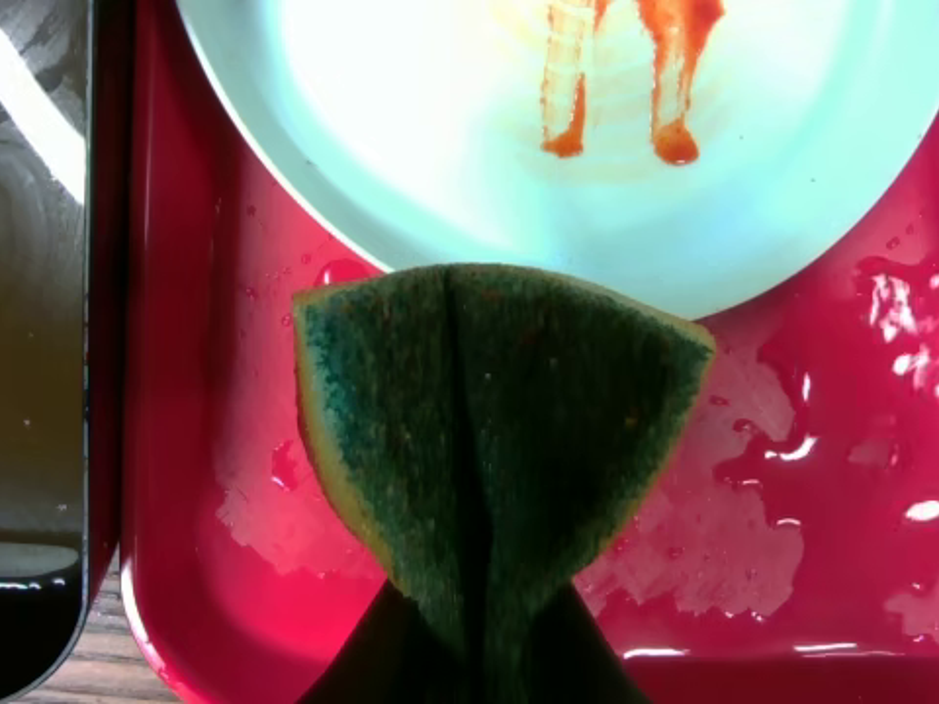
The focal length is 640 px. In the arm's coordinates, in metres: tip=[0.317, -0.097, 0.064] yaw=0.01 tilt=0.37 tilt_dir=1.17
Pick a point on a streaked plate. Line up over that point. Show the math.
Streaked plate: pixel (580, 118)
Going straight down, the gripper lands at: (435, 451)
Offset right in the image: about 0.035 m
Offset up in the image: about 0.085 m
Image right, in the arm's axes = (cos(yaw), sin(yaw)) = (cos(0.01), sin(0.01)) = (1.000, 0.010)
Image up, in the arm's axes = (-sin(yaw), cos(yaw)) = (-0.010, 1.000)
Move = offset right * image right + offset up * image up = 0.035 * (1.000, 0.010) + 0.085 * (-0.010, 1.000) = (0.034, 0.085) m
Target = tip + move = (0.317, -0.097) + (0.034, 0.085) = (0.351, -0.012) m
Distance to move = sqrt(0.034^2 + 0.085^2) = 0.092 m
Lined up before the move (within 0.02 m)? 0.092 >= 0.02, so no
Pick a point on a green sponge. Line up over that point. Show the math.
Green sponge: pixel (491, 431)
Going straight down, the gripper lands at: (435, 451)
Offset right in the image: about -0.002 m
Offset up in the image: about 0.028 m
Image right, in the arm's axes = (cos(yaw), sin(yaw)) = (cos(0.01), sin(0.01)) = (1.000, 0.010)
Image up, in the arm's axes = (-sin(yaw), cos(yaw)) = (-0.010, 1.000)
Move = offset right * image right + offset up * image up = -0.002 * (1.000, 0.010) + 0.028 * (-0.010, 1.000) = (-0.002, 0.028) m
Target = tip + move = (0.317, -0.097) + (-0.002, 0.028) = (0.315, -0.069) m
Distance to move = sqrt((-0.002)^2 + 0.028^2) = 0.028 m
Lined up before the move (within 0.02 m)? 0.028 >= 0.02, so no
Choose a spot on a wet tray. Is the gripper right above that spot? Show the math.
Wet tray: pixel (834, 487)
Going straight down, the gripper lands at: (435, 451)
Offset right in the image: about 0.114 m
Offset up in the image: about -0.013 m
Image right, in the arm's axes = (cos(yaw), sin(yaw)) = (cos(0.01), sin(0.01)) = (1.000, 0.010)
Image up, in the arm's axes = (-sin(yaw), cos(yaw)) = (-0.010, 1.000)
Move = offset right * image right + offset up * image up = 0.114 * (1.000, 0.010) + (-0.013) * (-0.010, 1.000) = (0.114, -0.012) m
Target = tip + move = (0.317, -0.097) + (0.114, -0.012) = (0.431, -0.109) m
Distance to move = sqrt(0.114^2 + (-0.012)^2) = 0.115 m
Lined up (within 0.02 m)? 0.115 >= 0.02, so no
